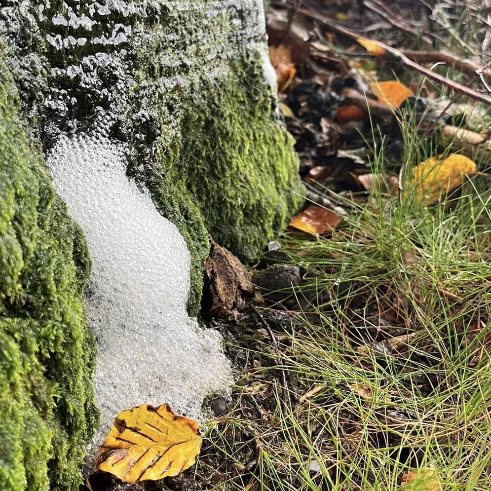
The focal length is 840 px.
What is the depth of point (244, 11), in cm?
57.7
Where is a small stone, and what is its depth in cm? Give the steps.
Position in the image: (277, 281)
Edges: (255, 284), (300, 277)
Size in pixels = sqrt((300 - 255)^2 + (284 - 277)^2) = 46 px
Physical size ≈ 3.0 cm
Distance from the camera = focal length * physical size / size in pixels = 840 * 3.0 / 46 = 54.8 cm
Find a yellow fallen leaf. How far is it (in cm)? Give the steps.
Position in the image: (149, 444)
Edges: (95, 459), (198, 433)
Size in pixels = sqrt((198 - 95)^2 + (459 - 433)^2) = 106 px
Physical size ≈ 5.8 cm
Distance from the camera = focal length * physical size / size in pixels = 840 * 5.8 / 106 = 46.0 cm
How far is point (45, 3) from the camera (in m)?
0.46
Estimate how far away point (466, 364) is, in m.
0.51
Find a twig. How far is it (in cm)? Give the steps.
Position in the image: (276, 353)
Edges: (255, 306), (286, 405)
Size in pixels = sqrt((286 - 255)^2 + (405 - 306)^2) = 104 px
Physical size ≈ 6.4 cm
Distance from the camera = focal length * physical size / size in pixels = 840 * 6.4 / 104 = 51.7 cm
